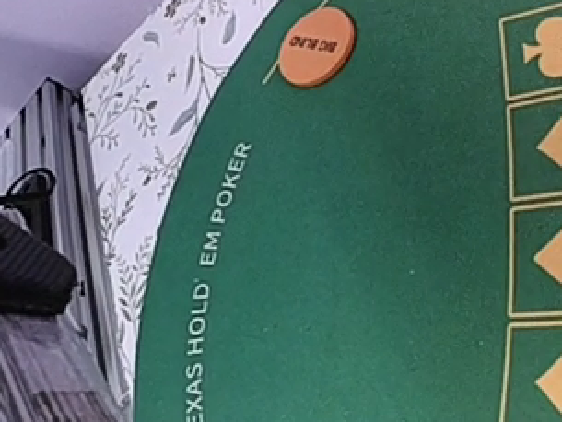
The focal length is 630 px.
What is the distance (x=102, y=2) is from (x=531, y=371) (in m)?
0.472

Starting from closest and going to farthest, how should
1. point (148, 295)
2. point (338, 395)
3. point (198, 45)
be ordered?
point (338, 395) < point (148, 295) < point (198, 45)

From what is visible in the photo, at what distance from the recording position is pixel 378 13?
318mm

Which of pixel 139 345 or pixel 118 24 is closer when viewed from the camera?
pixel 139 345

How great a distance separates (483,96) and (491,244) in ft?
0.218

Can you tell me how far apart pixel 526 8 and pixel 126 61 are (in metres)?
0.318

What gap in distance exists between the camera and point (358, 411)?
0.810ft

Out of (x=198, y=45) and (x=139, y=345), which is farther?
(x=198, y=45)

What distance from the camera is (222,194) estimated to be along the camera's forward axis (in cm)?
34.6

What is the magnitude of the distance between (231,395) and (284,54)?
18.6cm

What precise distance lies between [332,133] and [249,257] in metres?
0.074

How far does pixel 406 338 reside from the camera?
0.807 feet

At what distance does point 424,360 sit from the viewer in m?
0.238

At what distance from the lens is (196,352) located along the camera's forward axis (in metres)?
0.316

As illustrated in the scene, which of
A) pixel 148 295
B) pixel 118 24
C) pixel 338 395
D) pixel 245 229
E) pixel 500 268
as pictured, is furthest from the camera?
pixel 118 24

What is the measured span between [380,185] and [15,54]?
0.409 meters

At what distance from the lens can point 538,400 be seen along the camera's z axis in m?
0.204

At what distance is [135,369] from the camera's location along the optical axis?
1.121 feet

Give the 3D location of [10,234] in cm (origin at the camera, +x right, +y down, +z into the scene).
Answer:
(-5.4, 0.5, 11.8)

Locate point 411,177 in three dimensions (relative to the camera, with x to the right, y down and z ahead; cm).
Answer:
(5.7, -1.5, 27.3)

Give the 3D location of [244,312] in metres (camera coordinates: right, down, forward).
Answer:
(-0.018, 0.050, 0.306)

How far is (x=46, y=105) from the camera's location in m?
0.551

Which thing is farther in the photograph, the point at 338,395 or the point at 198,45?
the point at 198,45
